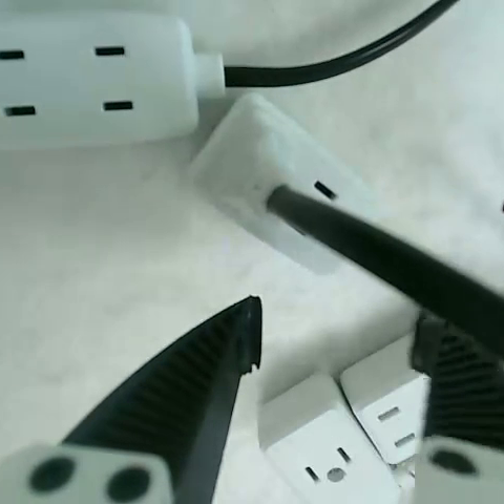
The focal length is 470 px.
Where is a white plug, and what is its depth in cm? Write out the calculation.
Position in the image: (312, 438)
Edge pixels: (286, 480), (362, 433)
Span in the image = sqrt((362 - 286)^2 + (480 - 433)^2) = 89 px
True span: about 2.8 cm
Distance = focal length * true span / span in the image = 470 * 2.8 / 89 = 14.8 cm
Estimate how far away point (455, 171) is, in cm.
14.7
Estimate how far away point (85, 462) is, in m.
0.072
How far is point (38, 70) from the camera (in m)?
0.105
